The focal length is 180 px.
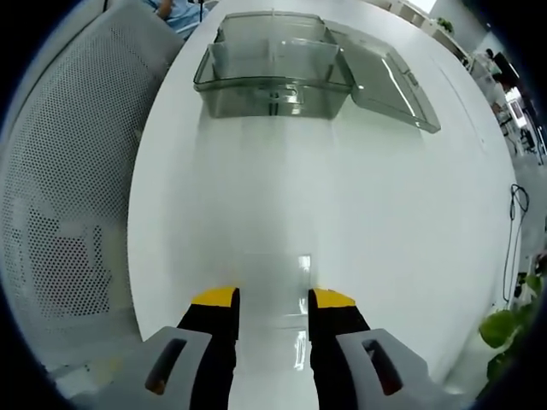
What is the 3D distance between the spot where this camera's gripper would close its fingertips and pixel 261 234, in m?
0.046

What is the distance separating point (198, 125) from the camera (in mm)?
139

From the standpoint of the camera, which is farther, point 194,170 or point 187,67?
point 187,67

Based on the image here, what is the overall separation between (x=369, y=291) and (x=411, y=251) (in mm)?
55

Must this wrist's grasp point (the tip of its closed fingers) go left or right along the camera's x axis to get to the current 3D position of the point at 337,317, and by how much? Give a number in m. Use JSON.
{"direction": "right", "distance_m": 0.025}

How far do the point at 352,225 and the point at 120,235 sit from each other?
7.96 inches

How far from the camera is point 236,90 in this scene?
10.4 cm

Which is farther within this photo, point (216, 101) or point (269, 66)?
point (269, 66)

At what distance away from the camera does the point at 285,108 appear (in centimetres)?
12.8

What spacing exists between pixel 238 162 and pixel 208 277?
3.51 inches

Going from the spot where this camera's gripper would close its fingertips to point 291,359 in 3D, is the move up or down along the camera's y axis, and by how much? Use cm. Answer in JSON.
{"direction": "down", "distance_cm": 6.1}

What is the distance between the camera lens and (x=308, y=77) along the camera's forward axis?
0.149 metres

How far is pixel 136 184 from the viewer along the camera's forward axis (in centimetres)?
13.0

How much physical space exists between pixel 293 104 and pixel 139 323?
0.775 feet

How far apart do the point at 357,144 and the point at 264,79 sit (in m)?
0.095

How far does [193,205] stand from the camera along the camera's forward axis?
12.8 cm

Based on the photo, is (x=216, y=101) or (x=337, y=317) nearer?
(x=337, y=317)

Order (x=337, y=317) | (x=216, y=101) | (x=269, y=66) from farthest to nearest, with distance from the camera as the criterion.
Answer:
(x=269, y=66)
(x=216, y=101)
(x=337, y=317)

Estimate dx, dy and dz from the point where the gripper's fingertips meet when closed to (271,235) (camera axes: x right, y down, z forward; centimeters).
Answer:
(-0.6, -4.4, 0.1)

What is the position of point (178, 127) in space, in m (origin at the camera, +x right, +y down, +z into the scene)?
(-0.089, -0.076, 0.139)

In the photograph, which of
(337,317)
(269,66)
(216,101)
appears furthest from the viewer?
(269,66)

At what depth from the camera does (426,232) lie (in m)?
0.128

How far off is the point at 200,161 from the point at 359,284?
160mm

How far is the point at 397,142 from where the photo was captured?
142mm

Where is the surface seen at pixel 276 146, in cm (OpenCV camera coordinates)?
(0.2, -5.0, 13.7)

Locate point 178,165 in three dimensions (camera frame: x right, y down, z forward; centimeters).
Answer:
(-8.0, -3.7, 13.3)

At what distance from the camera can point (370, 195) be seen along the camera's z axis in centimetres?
13.2
